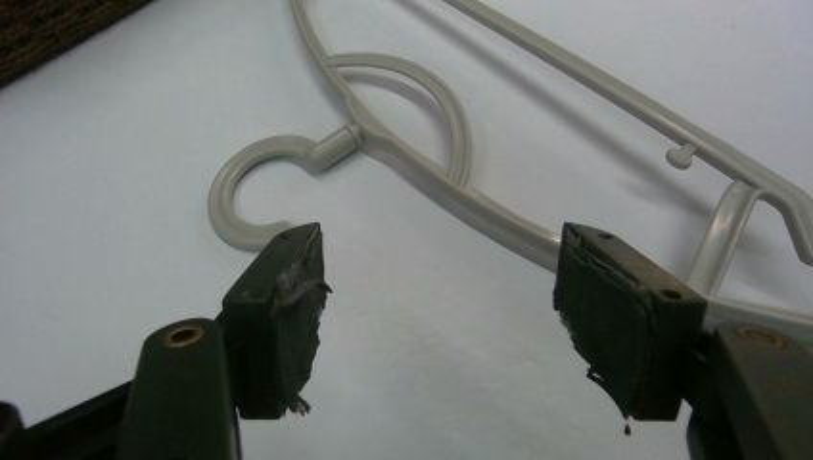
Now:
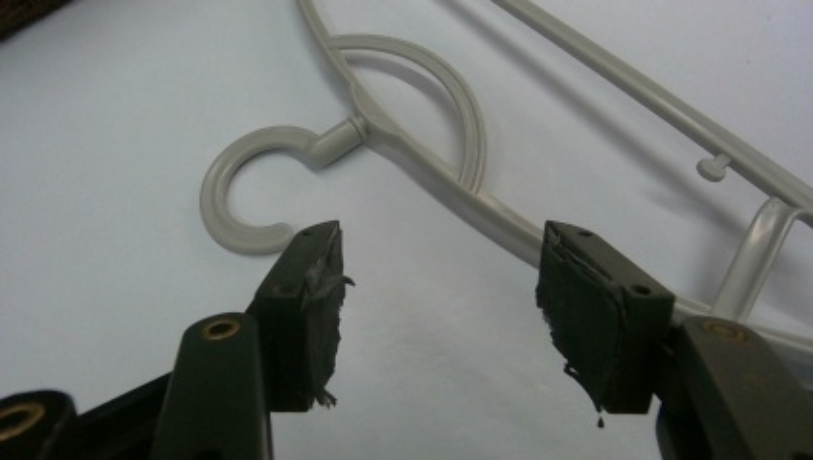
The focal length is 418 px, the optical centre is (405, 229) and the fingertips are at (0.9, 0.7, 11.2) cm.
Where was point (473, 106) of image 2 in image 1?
[459, 112]
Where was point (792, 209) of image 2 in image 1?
[754, 190]
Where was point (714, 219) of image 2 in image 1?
[684, 204]
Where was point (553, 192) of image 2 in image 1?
[537, 187]
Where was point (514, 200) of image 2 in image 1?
[501, 195]
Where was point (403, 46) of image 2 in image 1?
[395, 62]
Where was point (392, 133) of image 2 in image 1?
[384, 137]
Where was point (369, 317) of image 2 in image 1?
[360, 312]
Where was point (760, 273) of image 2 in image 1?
[727, 250]
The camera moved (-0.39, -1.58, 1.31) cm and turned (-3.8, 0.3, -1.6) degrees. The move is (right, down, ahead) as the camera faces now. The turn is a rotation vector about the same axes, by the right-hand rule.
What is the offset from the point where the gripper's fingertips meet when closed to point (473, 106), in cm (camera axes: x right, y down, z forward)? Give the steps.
In image 1: (459, 112)
Lens distortion: small
Corrected for the turn = (459, 112) rotated by (3.8, -0.3, 1.6) degrees = (462, 83)
Parallax in y = 83 - 106 = -23 px
Pixels from centre = 83 - 229 = -146 px
Depth = (focal length * move down - pixels from centre * move ahead) / parallax = (418 * (-1.58) - (-146) * 1.31) / (-23) = (-660.44 - (-191.26)) / (-23) = -469.18 / (-23) = 20.4 cm
Right of the camera = (x - centre x) * depth / focal length = (473 - 405) * 20.4 / 418 = 3.3 cm
Down from the camera = (y - centre y) * depth / focal length = (106 - 229) * 20.4 / 418 = -6.0 cm
Offset = (right, down, depth) - fingertips = (3.3, -6.0, 20.4) - (0.9, 0.7, 11.2) = (2.4, -6.7, 9.2) cm
Would the fingertips close on that exact spot? no
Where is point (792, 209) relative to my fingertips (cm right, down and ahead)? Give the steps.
In image 1: (754, 190)
Lens distortion: small
Corrected for the turn = (754, 190) rotated by (3.8, -0.3, 1.6) degrees = (754, 172)
Parallax in x = 754 - 792 = -38 px
Pixels from centre = 754 - 405 = 349 px
Depth = (focal length * move right - pixels from centre * move ahead) / parallax = (418 * (-0.39) - 349 * 1.31) / (-38) = (-163.02 - 457.19) / (-38) = -620.21 / (-38) = 16.3 cm
Right of the camera = (x - centre x) * depth / focal length = (792 - 405) * 16.3 / 418 = 15.1 cm
Down from the camera = (y - centre y) * depth / focal length = (209 - 229) * 16.3 / 418 = -0.8 cm
Offset = (right, down, depth) - fingertips = (15.1, -0.8, 16.3) - (0.9, 0.7, 11.2) = (14.2, -1.5, 5.1) cm
Would the fingertips close on that exact spot? no
